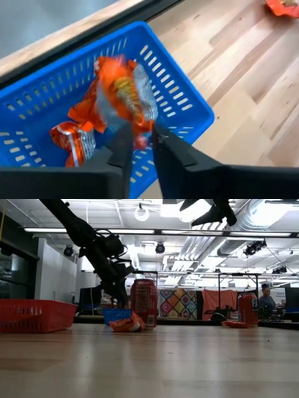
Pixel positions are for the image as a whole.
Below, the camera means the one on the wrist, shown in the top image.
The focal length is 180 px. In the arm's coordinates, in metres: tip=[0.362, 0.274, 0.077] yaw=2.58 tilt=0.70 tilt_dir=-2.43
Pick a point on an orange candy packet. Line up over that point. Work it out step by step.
Orange candy packet: at (123, 102)
Spot straight below the gripper: (117, 143)
Gap right in the image ≈ -0.004 m
Gap up in the image ≈ 0.032 m
Image right, in the arm's axes = (cos(yaw), sin(yaw)) = (cos(2.58), sin(2.58)) = (-0.846, 0.533)
Image up, in the arm's axes = (-sin(yaw), cos(yaw)) = (-0.533, -0.846)
Move = gap right × image right + gap up × image up = -0.004 × (-0.846, 0.533) + 0.032 × (-0.533, -0.846) = (-0.014, -0.029) m
Target = tip + move = (0.362, 0.274) + (-0.014, -0.029) = (0.348, 0.245) m
Length of the move = √((-0.014)² + (-0.029)²) = 0.032 m
Lined up before the move (within 0.02 m)? 0.032 ≥ 0.02, so no
